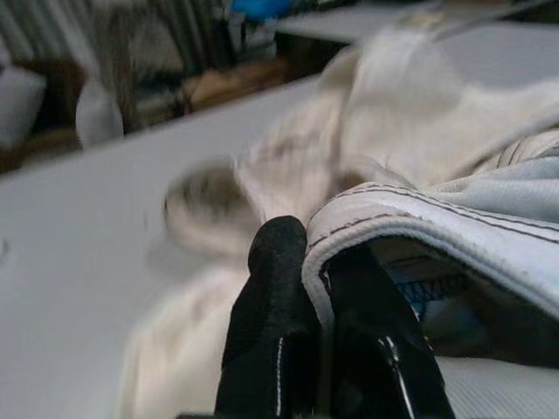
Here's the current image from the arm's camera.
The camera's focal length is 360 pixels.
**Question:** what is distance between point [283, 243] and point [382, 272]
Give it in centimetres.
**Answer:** 2.1 centimetres

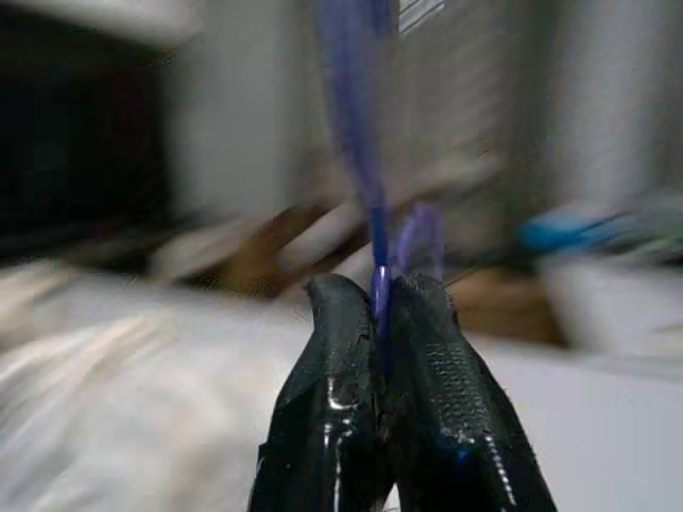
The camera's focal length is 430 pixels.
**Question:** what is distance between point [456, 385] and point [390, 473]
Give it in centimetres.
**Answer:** 1.9 centimetres

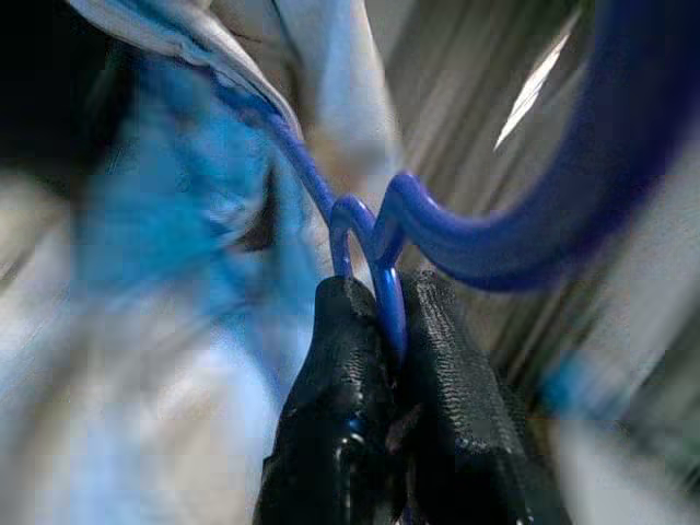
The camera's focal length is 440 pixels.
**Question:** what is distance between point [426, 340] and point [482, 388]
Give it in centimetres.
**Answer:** 1.1 centimetres

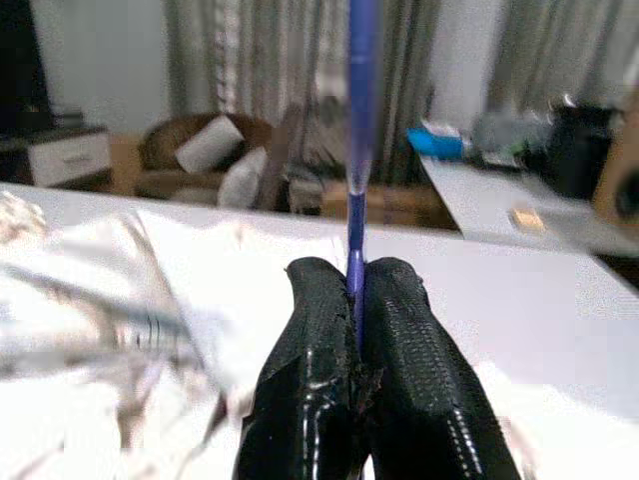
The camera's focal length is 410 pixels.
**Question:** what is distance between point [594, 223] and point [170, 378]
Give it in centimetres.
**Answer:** 88.5 centimetres

